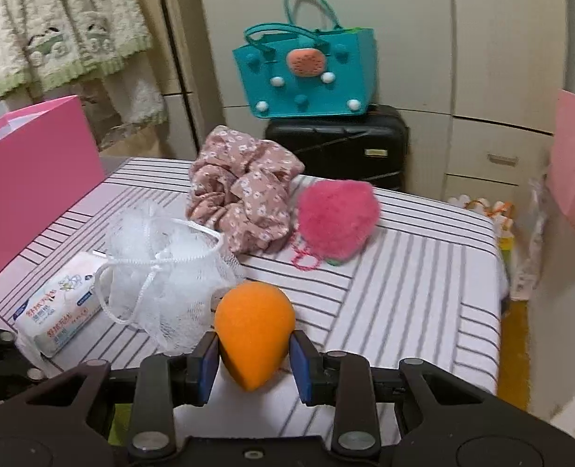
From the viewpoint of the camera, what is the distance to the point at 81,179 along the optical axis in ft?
1.10

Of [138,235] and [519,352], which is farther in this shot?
[519,352]

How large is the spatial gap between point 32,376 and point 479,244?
287 millimetres

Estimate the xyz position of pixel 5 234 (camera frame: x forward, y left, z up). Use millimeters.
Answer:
(252, 266, 5)

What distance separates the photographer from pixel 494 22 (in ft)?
2.19

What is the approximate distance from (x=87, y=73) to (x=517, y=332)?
5.144 feet

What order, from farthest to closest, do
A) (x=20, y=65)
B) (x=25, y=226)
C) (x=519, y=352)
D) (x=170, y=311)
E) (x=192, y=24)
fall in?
(x=192, y=24)
(x=519, y=352)
(x=20, y=65)
(x=25, y=226)
(x=170, y=311)

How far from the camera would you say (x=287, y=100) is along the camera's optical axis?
2.649ft

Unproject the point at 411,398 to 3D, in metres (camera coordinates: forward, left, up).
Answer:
(0.074, -0.031, -0.039)

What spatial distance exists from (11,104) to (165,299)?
1.02 metres

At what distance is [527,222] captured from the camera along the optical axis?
2.745 ft

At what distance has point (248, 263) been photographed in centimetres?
23.5

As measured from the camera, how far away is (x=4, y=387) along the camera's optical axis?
0.10m

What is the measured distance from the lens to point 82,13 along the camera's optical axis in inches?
31.06

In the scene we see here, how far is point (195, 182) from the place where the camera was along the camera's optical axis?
0.785 ft

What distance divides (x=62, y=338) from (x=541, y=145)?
115.7cm

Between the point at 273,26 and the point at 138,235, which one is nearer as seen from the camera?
the point at 138,235

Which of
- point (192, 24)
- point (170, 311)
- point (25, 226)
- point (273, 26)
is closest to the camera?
point (170, 311)

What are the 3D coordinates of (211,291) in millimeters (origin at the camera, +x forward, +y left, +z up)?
(171, 38, -29)

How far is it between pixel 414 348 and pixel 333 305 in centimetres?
5.4

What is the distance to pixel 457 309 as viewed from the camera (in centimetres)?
18.9

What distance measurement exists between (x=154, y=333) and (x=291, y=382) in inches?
2.95

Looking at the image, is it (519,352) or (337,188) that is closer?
(337,188)
